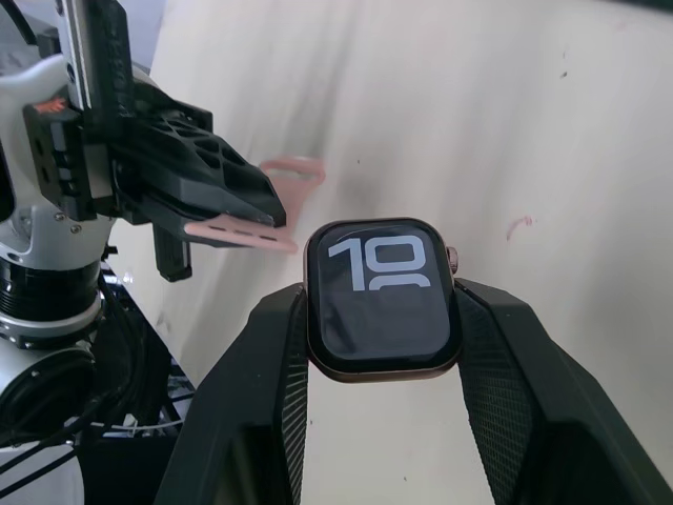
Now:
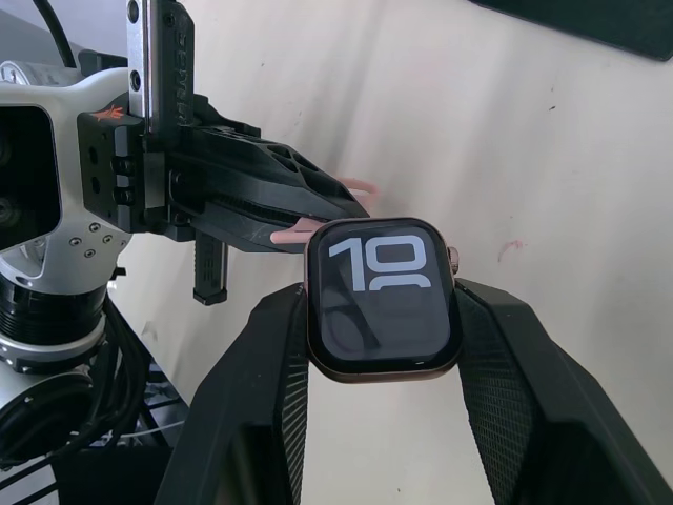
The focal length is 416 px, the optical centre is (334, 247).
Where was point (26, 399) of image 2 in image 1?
[33, 373]
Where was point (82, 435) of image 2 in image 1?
[88, 411]
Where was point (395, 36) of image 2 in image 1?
[382, 26]
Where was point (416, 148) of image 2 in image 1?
[397, 138]
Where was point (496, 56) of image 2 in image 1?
[473, 46]
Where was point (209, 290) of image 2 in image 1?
moved
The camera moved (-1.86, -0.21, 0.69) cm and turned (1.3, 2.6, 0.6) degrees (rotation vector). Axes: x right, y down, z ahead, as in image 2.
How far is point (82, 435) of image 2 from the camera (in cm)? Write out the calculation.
Same point in image 1: (88, 411)
Lens distortion: small
With the camera's turn undone = (88, 411) rotated by (-1.3, -2.6, -0.6) degrees = (61, 430)
Parallax in x = 61 − 82 = -21 px
Pixels from centre = 61 − 334 = -273 px
Depth = (focal length × move right − pixels from centre × move ahead) ÷ parallax = (416 × (-1.86) − (-273) × 0.69) ÷ (-21) = (-773.76 − (-188.37)) ÷ (-21) = -585.39 ÷ (-21) = 27.9 cm
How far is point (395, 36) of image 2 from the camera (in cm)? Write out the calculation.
Same point in image 1: (382, 26)
Lens distortion: small
With the camera's turn undone = (382, 26) rotated by (-1.3, -2.6, -0.6) degrees = (360, 38)
Parallax in x = 360 − 395 = -35 px
Pixels from centre = 360 − 334 = 26 px
Depth = (focal length × move right − pixels from centre × move ahead) ÷ parallax = (416 × (-1.86) − 26 × 0.69) ÷ (-35) = (-773.76 − 17.94) ÷ (-35) = -791.7 ÷ (-35) = 22.6 cm
